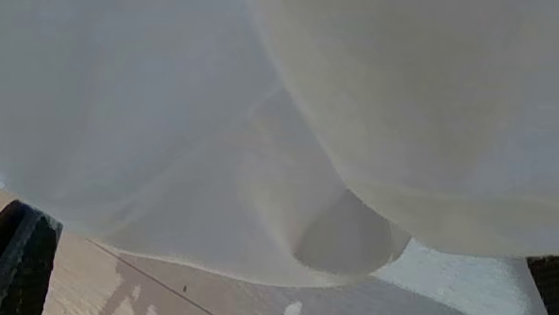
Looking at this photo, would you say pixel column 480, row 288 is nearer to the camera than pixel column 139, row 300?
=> Yes.
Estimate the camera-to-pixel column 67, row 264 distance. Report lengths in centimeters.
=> 68 cm.
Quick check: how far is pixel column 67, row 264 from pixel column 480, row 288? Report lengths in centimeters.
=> 44 cm.
